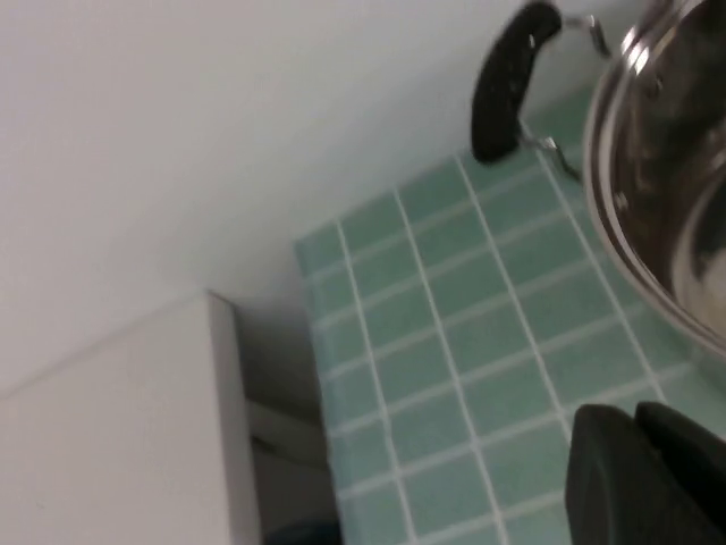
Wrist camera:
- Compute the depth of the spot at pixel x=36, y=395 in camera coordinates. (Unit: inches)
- 25.2in
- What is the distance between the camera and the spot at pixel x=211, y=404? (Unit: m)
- 0.532m
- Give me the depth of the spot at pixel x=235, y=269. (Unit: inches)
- 21.3in
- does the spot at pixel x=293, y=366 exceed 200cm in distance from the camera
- No
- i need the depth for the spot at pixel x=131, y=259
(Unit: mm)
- 503mm
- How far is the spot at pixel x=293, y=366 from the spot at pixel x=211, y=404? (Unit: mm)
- 169mm
